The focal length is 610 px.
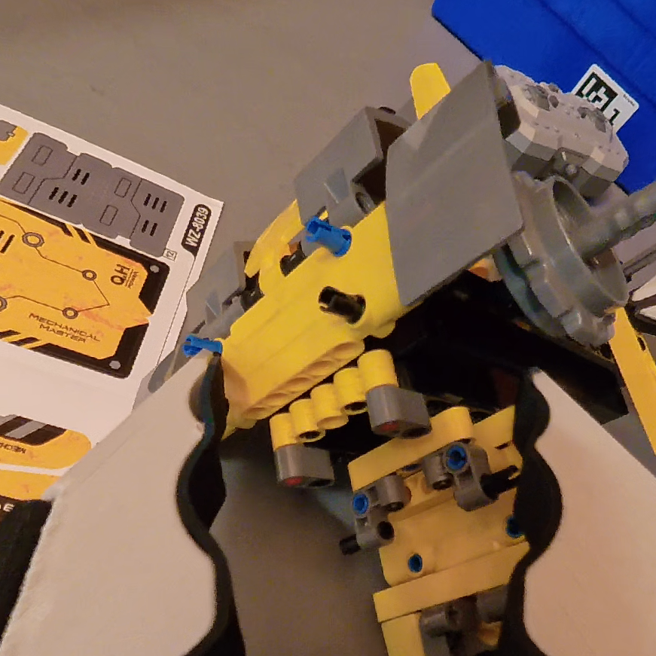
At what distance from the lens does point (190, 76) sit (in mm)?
296

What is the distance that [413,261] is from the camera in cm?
11.6

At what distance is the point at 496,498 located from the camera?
0.13 metres

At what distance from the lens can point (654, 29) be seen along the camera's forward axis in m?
0.38

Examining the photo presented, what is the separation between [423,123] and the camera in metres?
0.12

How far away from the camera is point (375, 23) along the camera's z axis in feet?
1.35

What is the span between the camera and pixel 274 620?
0.514 ft

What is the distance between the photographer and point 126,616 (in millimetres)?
71
